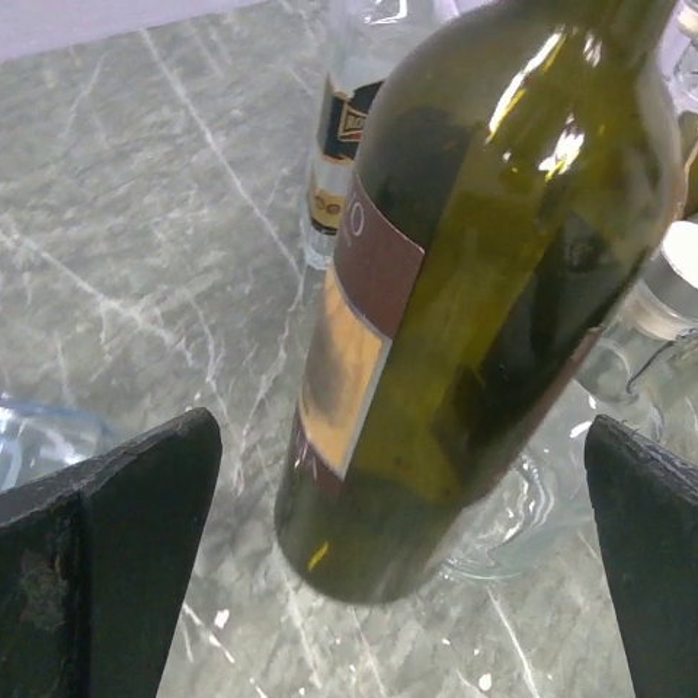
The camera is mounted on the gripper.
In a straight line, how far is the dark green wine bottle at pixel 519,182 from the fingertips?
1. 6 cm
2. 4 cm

1

